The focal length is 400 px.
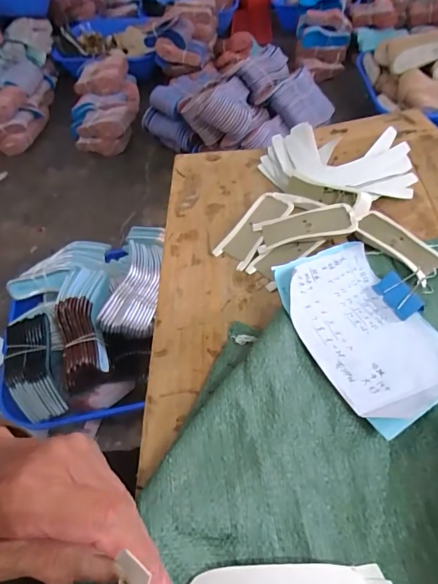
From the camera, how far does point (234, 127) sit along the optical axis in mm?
1564

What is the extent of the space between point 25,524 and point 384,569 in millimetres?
268

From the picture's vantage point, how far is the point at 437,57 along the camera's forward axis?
5.367 feet

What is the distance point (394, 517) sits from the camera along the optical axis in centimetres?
32.2

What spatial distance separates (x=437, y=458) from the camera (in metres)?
0.33

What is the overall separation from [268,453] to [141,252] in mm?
722

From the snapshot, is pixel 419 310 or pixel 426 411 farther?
pixel 419 310

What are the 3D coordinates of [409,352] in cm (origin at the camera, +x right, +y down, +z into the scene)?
(18.8, 5.9, 39.9)

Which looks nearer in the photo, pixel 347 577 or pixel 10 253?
pixel 347 577

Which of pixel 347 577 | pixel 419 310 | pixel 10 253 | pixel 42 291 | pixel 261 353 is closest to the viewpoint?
pixel 347 577

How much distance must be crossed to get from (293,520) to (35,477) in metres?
0.22

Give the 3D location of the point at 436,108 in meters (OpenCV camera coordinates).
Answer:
(0.898, -0.759, 1.672)

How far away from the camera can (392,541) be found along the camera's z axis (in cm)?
31.3

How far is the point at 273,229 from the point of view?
1.647 ft

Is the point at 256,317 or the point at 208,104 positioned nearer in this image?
the point at 256,317

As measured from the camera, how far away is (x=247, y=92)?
1.64m

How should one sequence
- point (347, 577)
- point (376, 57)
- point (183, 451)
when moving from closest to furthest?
point (347, 577) → point (183, 451) → point (376, 57)

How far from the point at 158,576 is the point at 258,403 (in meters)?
0.18

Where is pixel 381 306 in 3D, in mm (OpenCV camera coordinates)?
(176, 16, 439)

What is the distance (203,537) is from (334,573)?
0.10 meters

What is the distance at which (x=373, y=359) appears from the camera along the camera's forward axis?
1.288 feet

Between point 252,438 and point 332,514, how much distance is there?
0.09 m

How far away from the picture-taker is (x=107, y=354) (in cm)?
90.4
